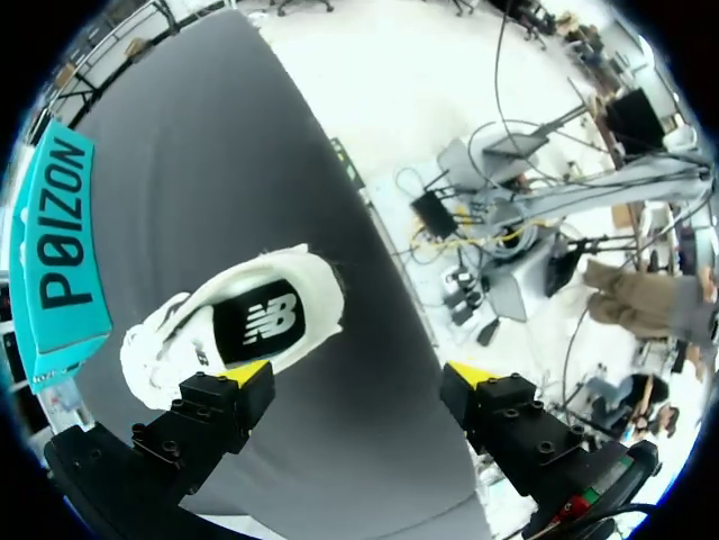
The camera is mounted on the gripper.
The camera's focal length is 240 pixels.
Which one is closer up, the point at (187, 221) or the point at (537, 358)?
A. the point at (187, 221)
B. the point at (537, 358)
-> A
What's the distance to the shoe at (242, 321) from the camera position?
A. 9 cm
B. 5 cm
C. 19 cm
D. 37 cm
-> C
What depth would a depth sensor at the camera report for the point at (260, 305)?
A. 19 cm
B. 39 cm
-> A
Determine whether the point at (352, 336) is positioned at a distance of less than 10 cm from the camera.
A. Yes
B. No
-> B
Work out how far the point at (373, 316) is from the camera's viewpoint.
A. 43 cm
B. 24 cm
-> B
